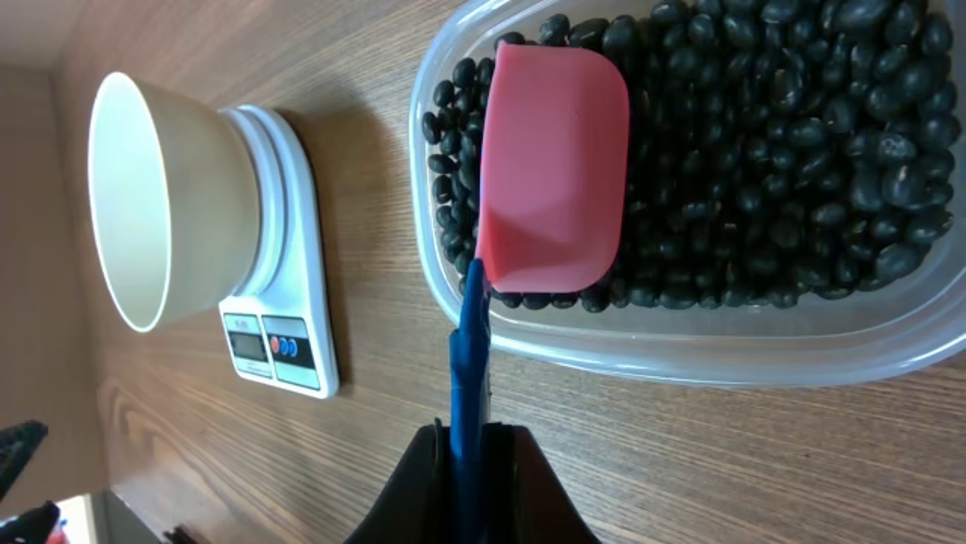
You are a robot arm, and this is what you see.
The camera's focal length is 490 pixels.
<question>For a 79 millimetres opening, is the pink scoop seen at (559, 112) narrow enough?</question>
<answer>yes</answer>
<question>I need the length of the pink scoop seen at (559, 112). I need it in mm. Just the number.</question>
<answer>65</answer>
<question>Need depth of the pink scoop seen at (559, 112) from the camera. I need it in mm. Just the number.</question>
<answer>128</answer>
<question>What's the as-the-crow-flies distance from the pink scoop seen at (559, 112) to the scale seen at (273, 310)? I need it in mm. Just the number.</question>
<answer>305</answer>
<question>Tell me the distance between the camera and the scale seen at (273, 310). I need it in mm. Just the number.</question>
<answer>367</answer>
